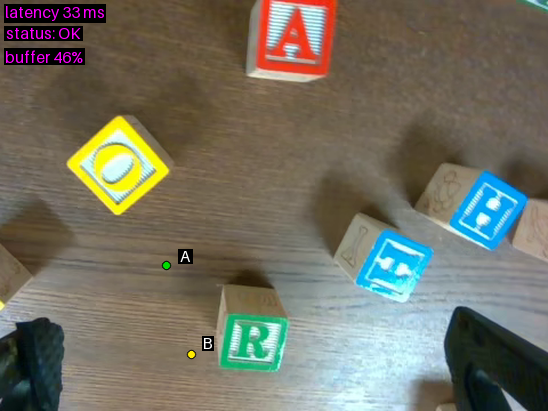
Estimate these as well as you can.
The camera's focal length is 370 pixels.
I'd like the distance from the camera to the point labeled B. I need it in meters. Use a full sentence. The distance from the camera to the point labeled B is 0.207 m.
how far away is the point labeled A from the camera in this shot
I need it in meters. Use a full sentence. In camera coordinates, the point labeled A has a depth of 0.192 m.
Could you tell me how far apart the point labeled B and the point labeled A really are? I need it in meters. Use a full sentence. Taking depth into account, the point labeled B and the point labeled A are 0.056 m apart.
